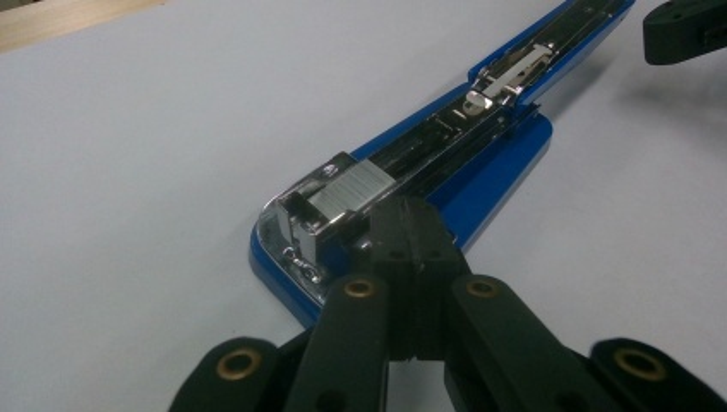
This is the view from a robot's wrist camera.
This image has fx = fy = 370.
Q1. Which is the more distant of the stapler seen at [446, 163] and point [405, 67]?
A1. point [405, 67]

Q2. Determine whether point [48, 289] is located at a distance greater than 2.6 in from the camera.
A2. yes

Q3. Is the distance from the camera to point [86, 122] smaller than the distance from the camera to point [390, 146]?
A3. no

